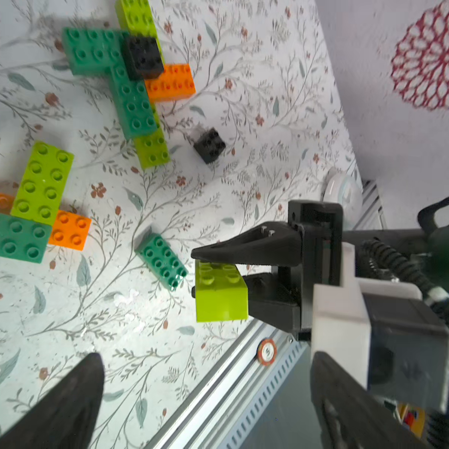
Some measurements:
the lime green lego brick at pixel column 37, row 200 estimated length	65 mm
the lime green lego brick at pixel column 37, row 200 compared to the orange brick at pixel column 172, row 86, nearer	The lime green lego brick
